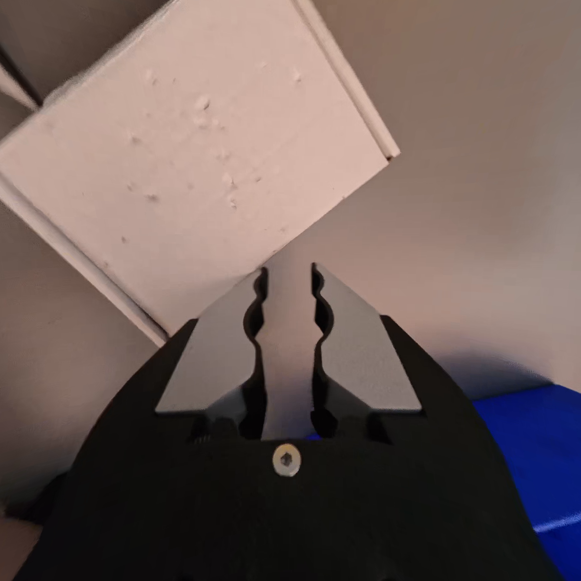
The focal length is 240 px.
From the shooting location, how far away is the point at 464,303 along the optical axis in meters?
0.214

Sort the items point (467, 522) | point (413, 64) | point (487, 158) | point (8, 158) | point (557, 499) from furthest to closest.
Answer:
point (487, 158)
point (413, 64)
point (557, 499)
point (8, 158)
point (467, 522)

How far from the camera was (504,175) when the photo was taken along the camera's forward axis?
0.636ft

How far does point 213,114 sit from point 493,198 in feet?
0.713

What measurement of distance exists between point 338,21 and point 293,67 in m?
0.090

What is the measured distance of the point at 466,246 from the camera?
0.663ft

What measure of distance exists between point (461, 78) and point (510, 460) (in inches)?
10.62

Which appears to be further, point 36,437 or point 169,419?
point 36,437

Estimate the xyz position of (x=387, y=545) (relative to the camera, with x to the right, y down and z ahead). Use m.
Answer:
(0.016, 0.042, 0.040)

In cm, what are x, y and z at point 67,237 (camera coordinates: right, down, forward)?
(-10.0, -2.4, 10.9)

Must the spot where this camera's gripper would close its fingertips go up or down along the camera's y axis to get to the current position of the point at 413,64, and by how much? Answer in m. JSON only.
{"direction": "up", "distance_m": 0.141}

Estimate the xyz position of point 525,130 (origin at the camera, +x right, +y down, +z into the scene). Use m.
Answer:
(0.181, -0.124, 0.188)

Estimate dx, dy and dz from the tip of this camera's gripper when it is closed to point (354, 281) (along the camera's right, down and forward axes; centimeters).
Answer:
(5.3, 0.6, 4.1)

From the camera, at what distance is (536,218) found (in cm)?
20.6

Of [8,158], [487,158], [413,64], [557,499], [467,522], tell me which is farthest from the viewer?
[487,158]

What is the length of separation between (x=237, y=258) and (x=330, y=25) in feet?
0.535

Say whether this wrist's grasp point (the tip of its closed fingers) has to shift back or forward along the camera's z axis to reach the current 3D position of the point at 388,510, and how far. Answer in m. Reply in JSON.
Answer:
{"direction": "back", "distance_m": 0.110}

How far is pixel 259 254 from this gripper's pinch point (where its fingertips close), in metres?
0.032

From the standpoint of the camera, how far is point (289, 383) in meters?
0.205

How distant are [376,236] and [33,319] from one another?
24.8 cm

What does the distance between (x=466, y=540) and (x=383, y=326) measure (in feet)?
0.189

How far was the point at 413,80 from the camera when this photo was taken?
0.169 m

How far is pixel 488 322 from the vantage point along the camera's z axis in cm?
22.2

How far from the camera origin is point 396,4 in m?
0.157

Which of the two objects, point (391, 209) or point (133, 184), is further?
point (391, 209)

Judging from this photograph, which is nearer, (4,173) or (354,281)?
(4,173)

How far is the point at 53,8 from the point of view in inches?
5.21
